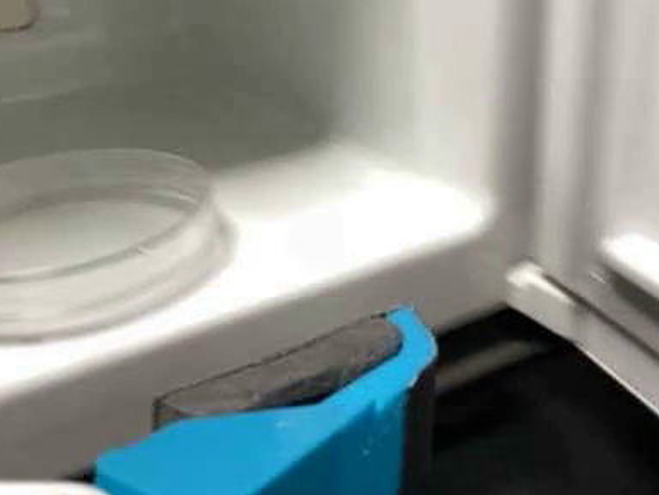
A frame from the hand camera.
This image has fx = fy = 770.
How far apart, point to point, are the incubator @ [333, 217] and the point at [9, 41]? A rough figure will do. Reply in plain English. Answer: The distance from the incubator @ [333, 217] to the point at [9, 41] is 268 mm.
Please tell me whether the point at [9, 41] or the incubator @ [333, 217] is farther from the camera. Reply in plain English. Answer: Of the two, the point at [9, 41] and the incubator @ [333, 217], the farther is the point at [9, 41].
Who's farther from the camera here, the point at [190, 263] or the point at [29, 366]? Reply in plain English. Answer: Seen from the camera, of the point at [190, 263] and the point at [29, 366] the further one is the point at [190, 263].
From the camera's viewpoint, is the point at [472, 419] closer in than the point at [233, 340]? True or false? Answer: False.
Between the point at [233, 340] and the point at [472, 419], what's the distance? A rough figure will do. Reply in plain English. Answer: Between the point at [233, 340] and the point at [472, 419], the distance is 110 mm.
